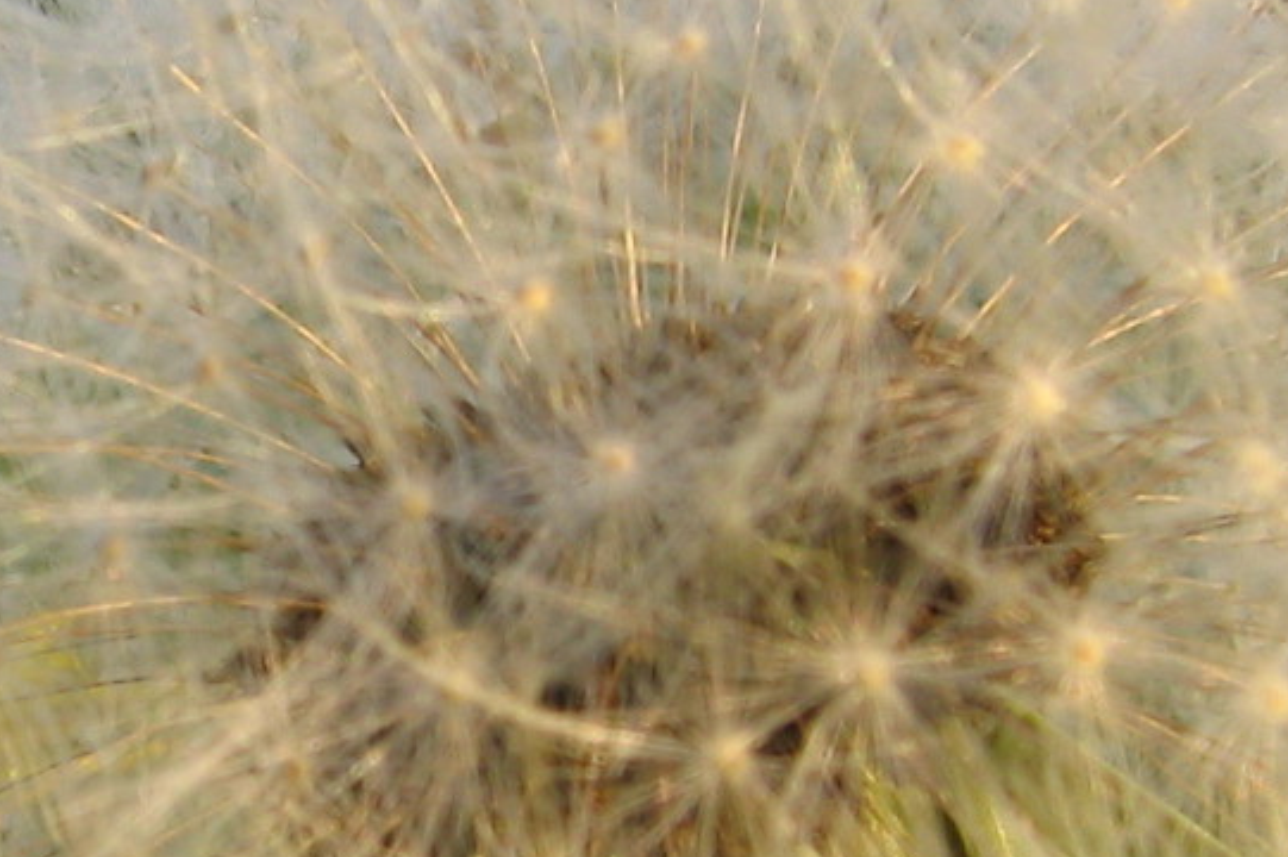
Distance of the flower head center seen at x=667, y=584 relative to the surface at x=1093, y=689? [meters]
It's about 0.01 m.
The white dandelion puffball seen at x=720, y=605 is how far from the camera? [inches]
The depth is 4 in.
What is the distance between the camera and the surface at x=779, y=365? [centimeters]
That's 9 cm.
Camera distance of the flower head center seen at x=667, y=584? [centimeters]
That's 9 cm.
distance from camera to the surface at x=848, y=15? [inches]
The surface at x=848, y=15 sits about 4 in away.
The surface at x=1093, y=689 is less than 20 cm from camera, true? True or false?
true
